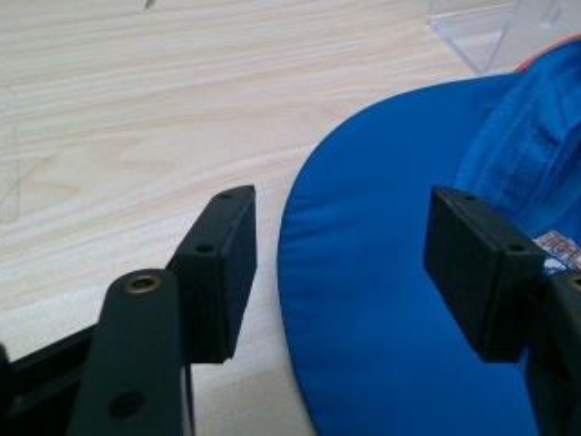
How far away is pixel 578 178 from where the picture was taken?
16.2cm

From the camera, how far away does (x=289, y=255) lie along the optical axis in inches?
5.51

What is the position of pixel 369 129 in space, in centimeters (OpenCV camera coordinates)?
(2.9, -3.2, 14.3)

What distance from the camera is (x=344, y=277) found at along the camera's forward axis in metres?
0.14

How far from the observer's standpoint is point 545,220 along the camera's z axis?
0.531ft

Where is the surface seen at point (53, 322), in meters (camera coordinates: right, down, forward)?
(-0.083, 0.037, 0.145)

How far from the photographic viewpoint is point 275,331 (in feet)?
0.47

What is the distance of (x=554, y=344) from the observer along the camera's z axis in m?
0.07

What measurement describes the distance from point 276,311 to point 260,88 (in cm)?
12.7

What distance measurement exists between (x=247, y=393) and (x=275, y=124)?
12.6 centimetres

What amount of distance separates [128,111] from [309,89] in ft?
0.31

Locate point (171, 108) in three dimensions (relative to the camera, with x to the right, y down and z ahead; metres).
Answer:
(-0.061, -0.057, 0.207)

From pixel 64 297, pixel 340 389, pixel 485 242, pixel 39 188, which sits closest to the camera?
pixel 485 242

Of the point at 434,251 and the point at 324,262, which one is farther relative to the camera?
the point at 324,262

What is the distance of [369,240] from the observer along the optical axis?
0.15 m

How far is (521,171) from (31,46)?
0.868 feet

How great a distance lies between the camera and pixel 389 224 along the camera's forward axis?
5.83 inches

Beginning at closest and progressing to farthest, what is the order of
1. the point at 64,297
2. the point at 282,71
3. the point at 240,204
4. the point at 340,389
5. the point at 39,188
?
the point at 240,204 < the point at 340,389 < the point at 64,297 < the point at 39,188 < the point at 282,71

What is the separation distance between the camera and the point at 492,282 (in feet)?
0.24

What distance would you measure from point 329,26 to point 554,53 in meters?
0.14

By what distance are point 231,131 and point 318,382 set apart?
4.91 inches

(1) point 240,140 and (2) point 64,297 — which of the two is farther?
(1) point 240,140
